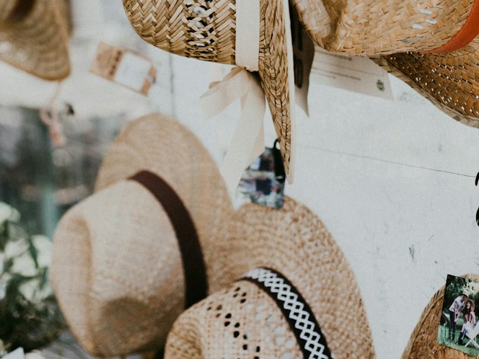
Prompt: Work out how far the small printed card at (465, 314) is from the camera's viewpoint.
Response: The camera is 1065 mm from the small printed card at (465, 314).

